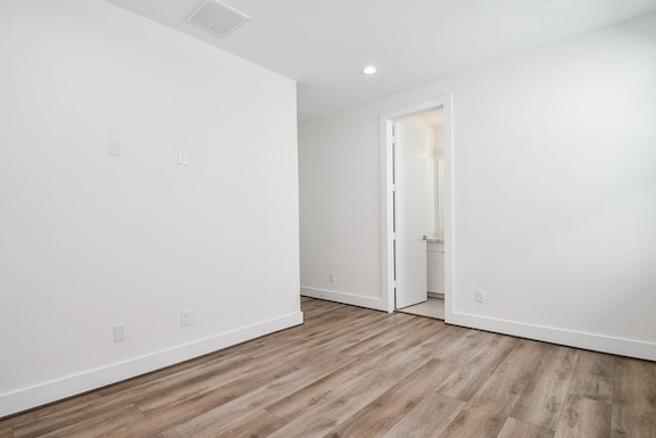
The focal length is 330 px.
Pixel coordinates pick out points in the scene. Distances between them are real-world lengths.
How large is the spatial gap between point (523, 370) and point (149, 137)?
11.0 feet

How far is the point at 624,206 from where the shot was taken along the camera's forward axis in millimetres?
2724

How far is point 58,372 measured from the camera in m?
2.03

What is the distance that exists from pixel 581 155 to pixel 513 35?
3.89 feet

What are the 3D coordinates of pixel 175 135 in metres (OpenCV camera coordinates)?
(-1.25, -0.68, 2.62)

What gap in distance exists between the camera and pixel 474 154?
11.4 feet

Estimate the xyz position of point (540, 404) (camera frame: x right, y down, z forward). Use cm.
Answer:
(128, 112, 202)

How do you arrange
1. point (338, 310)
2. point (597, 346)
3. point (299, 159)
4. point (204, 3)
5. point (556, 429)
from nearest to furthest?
1. point (556, 429)
2. point (204, 3)
3. point (597, 346)
4. point (338, 310)
5. point (299, 159)

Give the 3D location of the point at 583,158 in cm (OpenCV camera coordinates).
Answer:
(220, -52, 289)

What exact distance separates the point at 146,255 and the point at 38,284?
0.64m

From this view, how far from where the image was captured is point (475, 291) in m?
3.48

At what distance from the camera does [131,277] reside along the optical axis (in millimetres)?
2355

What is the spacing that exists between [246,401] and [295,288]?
63.6 inches

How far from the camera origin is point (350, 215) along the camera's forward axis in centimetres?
456

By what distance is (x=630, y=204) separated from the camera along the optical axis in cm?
270

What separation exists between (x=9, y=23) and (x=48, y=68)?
277mm

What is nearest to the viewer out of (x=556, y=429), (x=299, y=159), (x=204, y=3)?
(x=556, y=429)

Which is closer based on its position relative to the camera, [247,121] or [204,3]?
[204,3]

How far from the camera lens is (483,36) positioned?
2.86 meters

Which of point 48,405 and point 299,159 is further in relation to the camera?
point 299,159

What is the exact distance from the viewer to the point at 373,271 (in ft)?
14.3

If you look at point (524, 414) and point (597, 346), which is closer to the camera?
point (524, 414)

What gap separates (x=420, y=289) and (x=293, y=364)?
8.52ft
